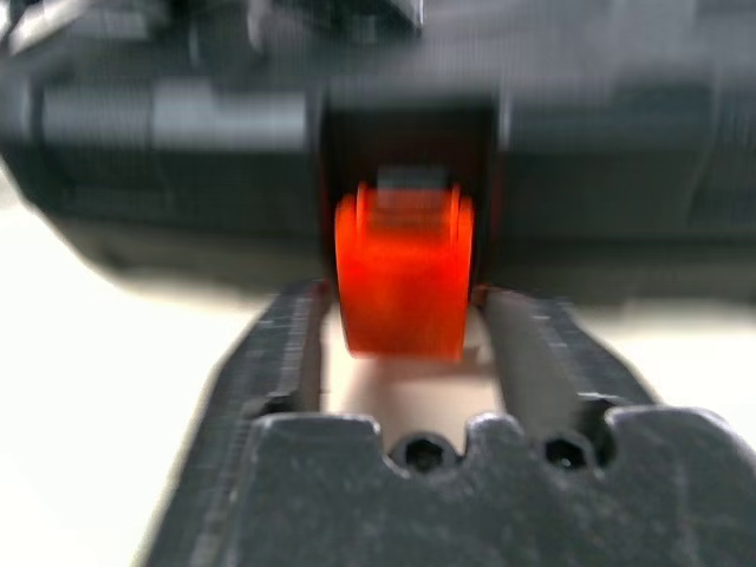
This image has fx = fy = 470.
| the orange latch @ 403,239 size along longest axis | 1.5 inches. |
